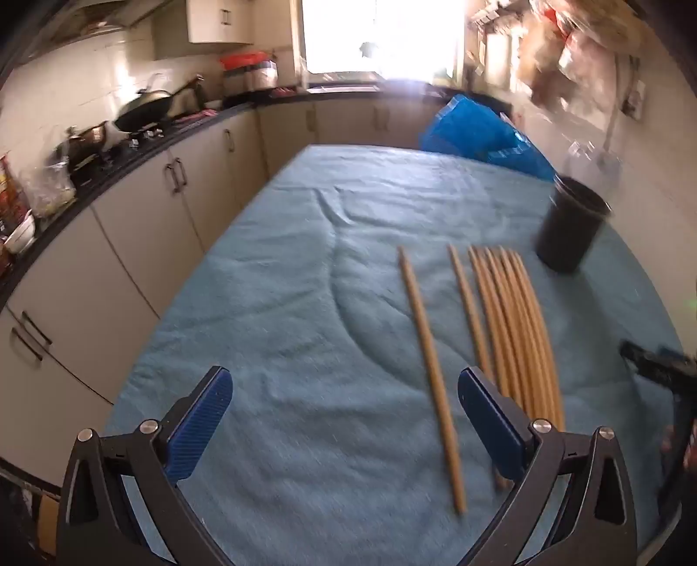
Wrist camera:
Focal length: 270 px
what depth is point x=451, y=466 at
5.0 in
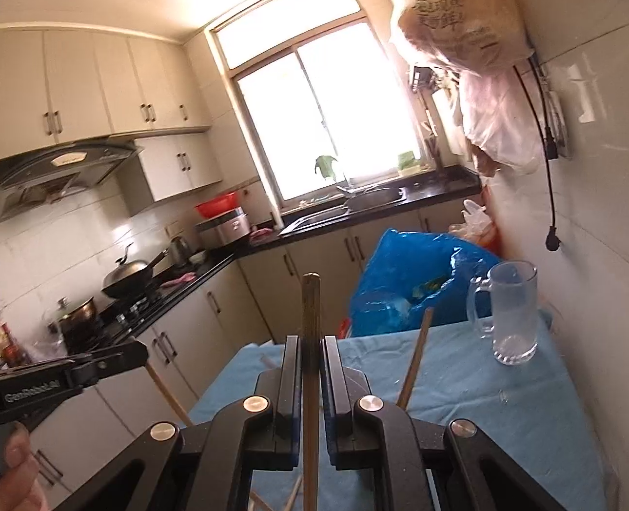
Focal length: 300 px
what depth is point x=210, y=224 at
67.0 in
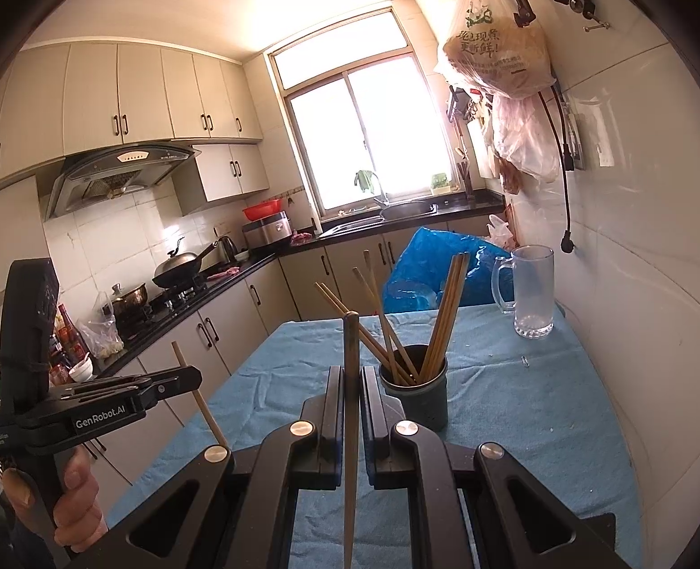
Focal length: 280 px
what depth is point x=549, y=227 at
26.5 in
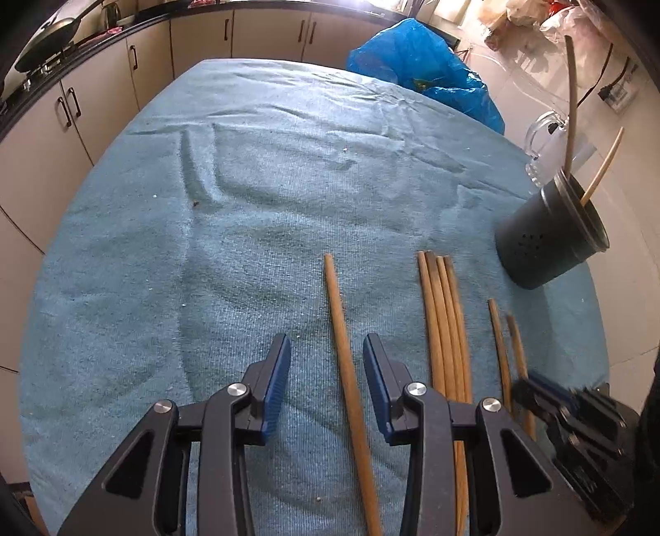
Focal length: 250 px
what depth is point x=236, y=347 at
4.8 in
